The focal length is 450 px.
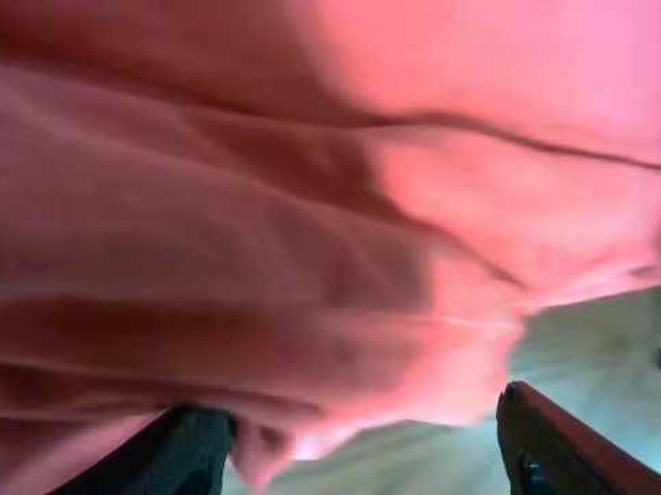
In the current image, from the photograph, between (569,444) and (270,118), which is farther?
(270,118)

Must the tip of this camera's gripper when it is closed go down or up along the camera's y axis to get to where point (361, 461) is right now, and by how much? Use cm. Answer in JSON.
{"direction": "down", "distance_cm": 4.8}

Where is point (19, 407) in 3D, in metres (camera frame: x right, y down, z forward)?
(-0.068, 0.035, 0.102)

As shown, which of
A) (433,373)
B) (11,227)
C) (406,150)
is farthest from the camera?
(433,373)

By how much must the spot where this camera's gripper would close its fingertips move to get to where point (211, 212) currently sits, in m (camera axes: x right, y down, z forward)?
(-0.037, -0.043, 0.023)

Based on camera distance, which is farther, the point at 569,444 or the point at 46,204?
the point at 46,204

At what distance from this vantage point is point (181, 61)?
0.118m

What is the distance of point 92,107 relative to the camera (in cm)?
10.6

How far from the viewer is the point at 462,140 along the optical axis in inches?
6.62

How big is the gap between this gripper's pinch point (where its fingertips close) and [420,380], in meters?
0.083

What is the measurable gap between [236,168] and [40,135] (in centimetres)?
4.4

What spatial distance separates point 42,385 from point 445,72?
0.160 meters

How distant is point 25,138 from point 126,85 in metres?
0.027

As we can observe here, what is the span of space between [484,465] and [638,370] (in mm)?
196

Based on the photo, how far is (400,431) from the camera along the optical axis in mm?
179

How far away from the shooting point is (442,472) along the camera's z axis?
0.659ft

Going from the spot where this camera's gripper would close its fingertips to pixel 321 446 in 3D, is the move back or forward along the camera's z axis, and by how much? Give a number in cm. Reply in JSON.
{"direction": "forward", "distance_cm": 5.8}

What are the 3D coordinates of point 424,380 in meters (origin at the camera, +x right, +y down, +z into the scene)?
(0.037, 0.052, 0.173)

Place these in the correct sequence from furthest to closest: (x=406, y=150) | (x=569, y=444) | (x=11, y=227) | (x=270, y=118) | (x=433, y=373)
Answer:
(x=433, y=373), (x=406, y=150), (x=270, y=118), (x=11, y=227), (x=569, y=444)

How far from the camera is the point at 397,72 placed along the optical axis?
0.511 ft

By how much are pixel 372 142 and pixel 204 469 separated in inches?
4.15

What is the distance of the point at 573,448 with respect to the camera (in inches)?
2.46

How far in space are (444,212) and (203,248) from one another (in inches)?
3.66

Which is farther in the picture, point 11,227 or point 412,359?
point 412,359

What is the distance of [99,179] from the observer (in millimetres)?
105

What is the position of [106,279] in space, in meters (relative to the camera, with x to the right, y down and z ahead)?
(-0.052, 0.008, 0.108)

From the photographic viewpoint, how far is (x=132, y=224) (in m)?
0.109
